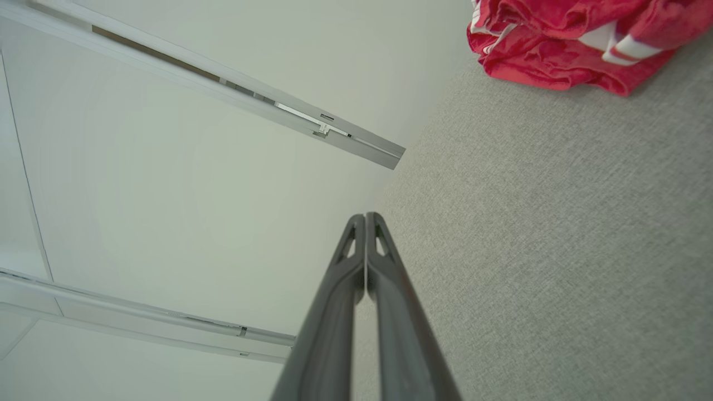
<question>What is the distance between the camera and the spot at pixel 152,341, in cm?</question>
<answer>Around 108.2 centimetres</answer>
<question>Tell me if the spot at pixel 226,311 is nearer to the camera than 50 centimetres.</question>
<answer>Nope</answer>
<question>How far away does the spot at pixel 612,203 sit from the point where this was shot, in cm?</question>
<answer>Around 14.5 centimetres</answer>
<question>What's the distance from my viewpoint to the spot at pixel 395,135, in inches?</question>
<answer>Around 29.8 inches</answer>
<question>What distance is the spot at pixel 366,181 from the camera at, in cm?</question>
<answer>Around 83.5 centimetres</answer>
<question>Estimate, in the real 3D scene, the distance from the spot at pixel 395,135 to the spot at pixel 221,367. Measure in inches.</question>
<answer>Around 47.4 inches</answer>
